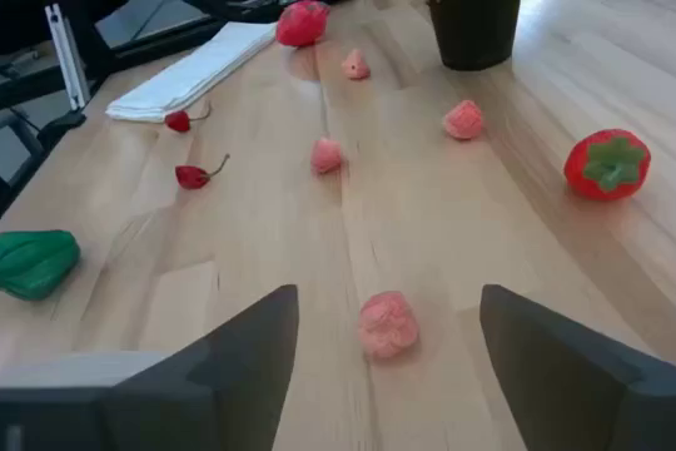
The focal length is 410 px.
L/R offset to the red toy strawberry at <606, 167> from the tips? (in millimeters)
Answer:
Right: 119 mm
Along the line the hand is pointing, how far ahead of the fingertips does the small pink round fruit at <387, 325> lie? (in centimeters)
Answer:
7.0 cm
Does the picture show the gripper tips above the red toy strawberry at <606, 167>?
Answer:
No
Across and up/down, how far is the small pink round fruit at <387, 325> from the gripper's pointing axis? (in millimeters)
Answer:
Right: 4 mm; down: 56 mm
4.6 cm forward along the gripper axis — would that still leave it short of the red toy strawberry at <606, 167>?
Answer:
Yes
